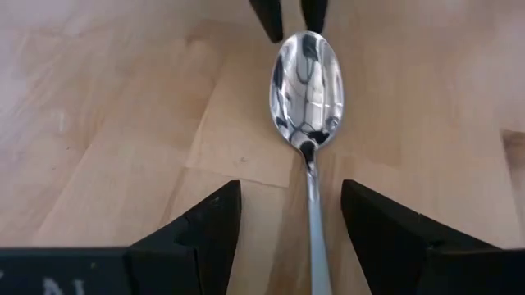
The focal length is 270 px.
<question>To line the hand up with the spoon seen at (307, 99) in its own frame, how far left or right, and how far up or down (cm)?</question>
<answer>It's 0.7 cm to the right and 3.8 cm up.</answer>
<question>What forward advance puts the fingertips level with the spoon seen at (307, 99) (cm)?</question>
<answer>I'd say 1.2 cm.</answer>
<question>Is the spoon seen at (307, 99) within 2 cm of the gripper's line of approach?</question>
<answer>No.</answer>
